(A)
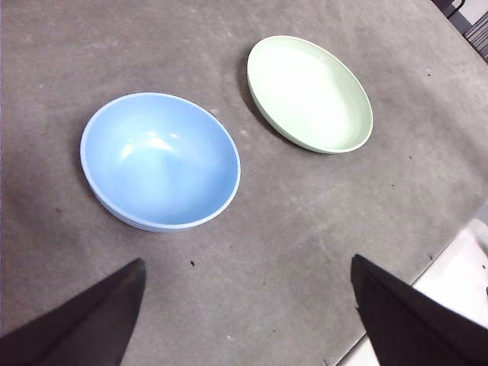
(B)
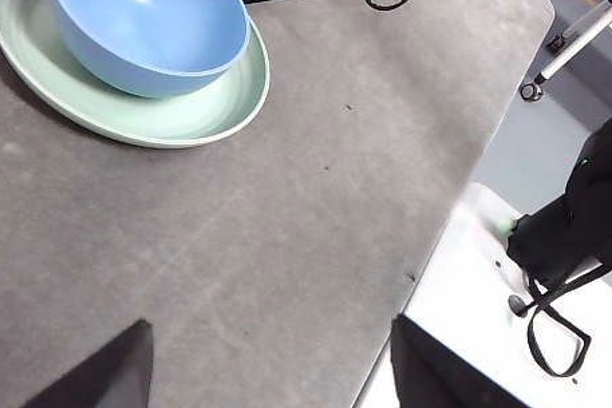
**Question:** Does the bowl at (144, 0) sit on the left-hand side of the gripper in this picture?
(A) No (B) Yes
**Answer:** B

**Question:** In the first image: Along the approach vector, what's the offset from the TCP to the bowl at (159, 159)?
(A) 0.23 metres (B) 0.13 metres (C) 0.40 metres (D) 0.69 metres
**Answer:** A

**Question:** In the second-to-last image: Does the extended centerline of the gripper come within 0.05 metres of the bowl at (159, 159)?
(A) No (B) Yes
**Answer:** A

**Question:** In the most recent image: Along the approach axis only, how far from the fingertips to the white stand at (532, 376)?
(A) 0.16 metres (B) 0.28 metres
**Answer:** B

